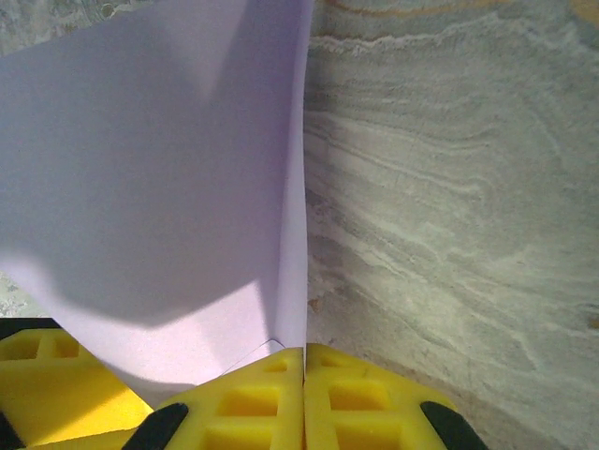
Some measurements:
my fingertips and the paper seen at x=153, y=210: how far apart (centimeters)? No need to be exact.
6 centimeters
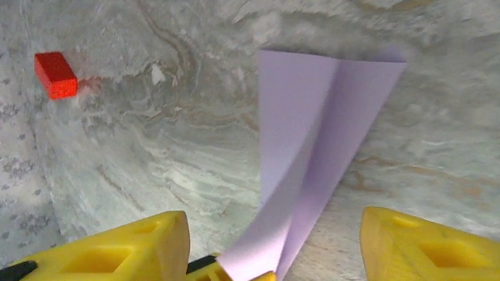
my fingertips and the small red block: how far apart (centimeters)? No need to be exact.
43 centimeters
